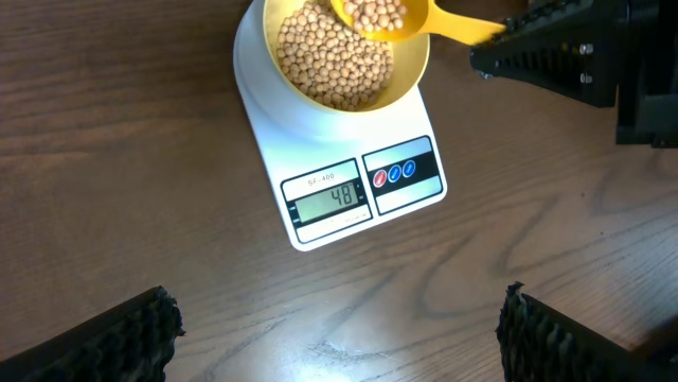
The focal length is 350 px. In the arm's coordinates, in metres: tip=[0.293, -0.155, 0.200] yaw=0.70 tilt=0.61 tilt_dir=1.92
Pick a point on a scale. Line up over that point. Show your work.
Scale: at (317, 138)
Where the gripper would land: (283, 256)
Error right in the picture: about 0.021 m
Error up in the picture: about 0.095 m
Picture right, in the arm's axes = (cos(yaw), sin(yaw)) = (cos(0.70), sin(0.70)) = (0.765, 0.644)
Picture up, in the arm's axes = (-sin(yaw), cos(yaw)) = (-0.644, 0.765)
Move = error right * picture right + error up * picture up = 0.021 * (0.765, 0.644) + 0.095 * (-0.644, 0.765) = (-0.045, 0.086) m
Target = tip + move = (0.293, -0.155) + (-0.045, 0.086) = (0.248, -0.069) m
Length of the move = sqrt((-0.045)^2 + 0.086^2) = 0.097 m
Lined up before the move (within 0.02 m)? 0.097 >= 0.02, so no
